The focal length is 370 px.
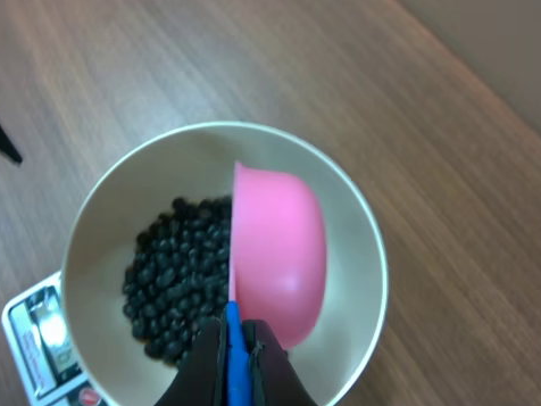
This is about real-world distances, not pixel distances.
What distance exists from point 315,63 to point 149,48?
0.560 feet

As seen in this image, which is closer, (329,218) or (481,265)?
(329,218)

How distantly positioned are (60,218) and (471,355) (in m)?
0.34

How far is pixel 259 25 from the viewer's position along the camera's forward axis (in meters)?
0.39

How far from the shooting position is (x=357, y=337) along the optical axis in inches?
7.63

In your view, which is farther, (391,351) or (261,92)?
(261,92)

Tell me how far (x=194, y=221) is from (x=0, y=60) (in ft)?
0.95

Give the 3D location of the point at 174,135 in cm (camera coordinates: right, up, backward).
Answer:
(-5.8, 4.0, -21.6)

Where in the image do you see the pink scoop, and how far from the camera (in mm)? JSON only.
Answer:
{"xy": [276, 255], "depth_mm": 129}

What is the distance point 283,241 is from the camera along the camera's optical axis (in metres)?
0.13

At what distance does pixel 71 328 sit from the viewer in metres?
0.17

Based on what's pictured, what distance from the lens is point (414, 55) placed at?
39.2 centimetres

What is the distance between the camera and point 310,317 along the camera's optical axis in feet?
0.43

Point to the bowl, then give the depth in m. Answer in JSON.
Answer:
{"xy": [350, 249], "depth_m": 0.221}

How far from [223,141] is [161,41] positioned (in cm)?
21.1

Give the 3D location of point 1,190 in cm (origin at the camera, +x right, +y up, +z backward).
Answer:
(-23.3, 1.1, -29.7)

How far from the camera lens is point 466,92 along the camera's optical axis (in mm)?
377

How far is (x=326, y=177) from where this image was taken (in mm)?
220

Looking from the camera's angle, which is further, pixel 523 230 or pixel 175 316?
pixel 523 230
